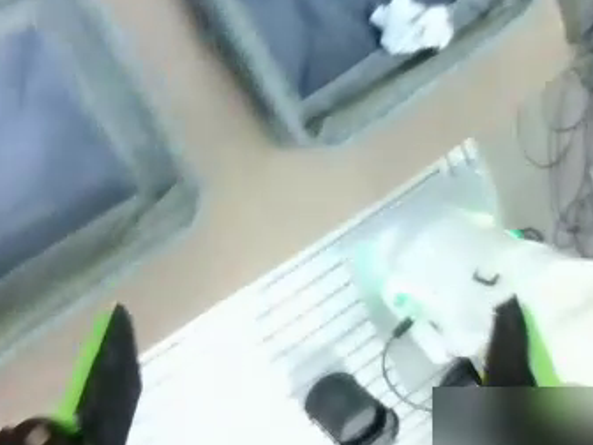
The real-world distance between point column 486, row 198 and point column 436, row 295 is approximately 17.5 cm.
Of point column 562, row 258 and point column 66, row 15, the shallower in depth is point column 66, row 15.
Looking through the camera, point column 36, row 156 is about 46.8 cm away.
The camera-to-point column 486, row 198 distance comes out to 83.0 cm.
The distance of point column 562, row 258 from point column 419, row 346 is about 27.7 cm.
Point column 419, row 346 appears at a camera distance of 84.2 cm.
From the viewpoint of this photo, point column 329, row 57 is 55.0 cm away.
